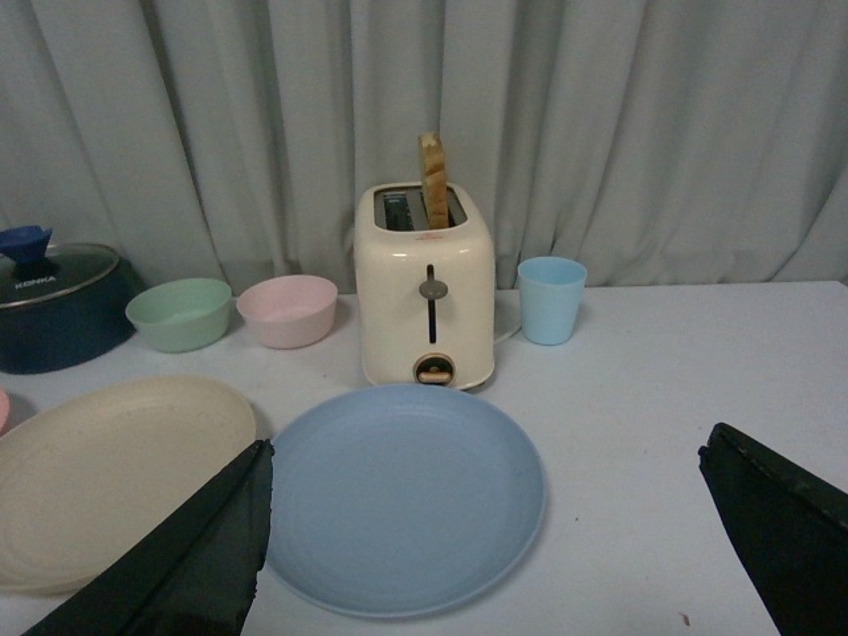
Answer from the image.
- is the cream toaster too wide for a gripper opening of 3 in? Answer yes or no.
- yes
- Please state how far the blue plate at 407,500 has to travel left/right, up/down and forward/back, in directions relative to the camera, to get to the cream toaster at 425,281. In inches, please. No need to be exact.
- right by 1 in, up by 7 in, forward by 2 in
